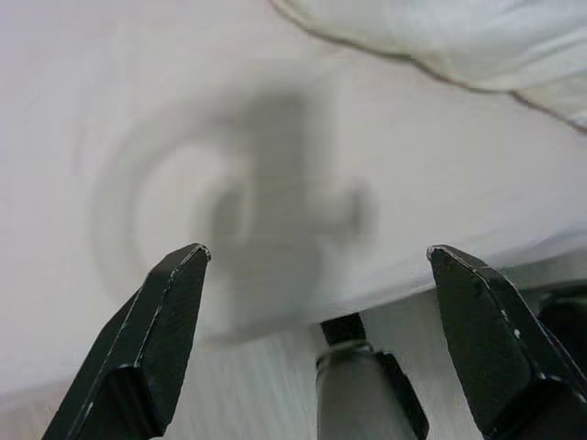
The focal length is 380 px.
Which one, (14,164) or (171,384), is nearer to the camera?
(171,384)

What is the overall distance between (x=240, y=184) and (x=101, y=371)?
0.21 metres

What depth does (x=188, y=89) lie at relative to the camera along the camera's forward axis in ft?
0.89

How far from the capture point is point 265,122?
0.27 m

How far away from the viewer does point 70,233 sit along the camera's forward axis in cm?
27.1

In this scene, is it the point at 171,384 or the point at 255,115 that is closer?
the point at 171,384

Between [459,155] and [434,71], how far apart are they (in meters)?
0.06

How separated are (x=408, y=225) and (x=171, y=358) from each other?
0.750ft

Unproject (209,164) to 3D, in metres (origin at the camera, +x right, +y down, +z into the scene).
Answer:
(-0.062, -0.039, 0.270)

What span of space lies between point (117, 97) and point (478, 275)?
27.4 cm

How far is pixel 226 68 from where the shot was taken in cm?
27.1

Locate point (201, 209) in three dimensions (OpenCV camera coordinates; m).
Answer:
(-0.068, -0.006, 0.270)

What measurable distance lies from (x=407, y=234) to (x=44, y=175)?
27.2 centimetres

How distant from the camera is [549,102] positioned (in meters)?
0.27

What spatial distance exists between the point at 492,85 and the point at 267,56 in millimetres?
165

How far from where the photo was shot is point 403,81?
0.884 ft

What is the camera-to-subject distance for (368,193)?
10.71 inches

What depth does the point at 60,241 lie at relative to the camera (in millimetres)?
272

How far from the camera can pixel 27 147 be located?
273mm

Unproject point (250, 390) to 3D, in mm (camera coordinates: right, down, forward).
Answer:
(-95, 368, 788)
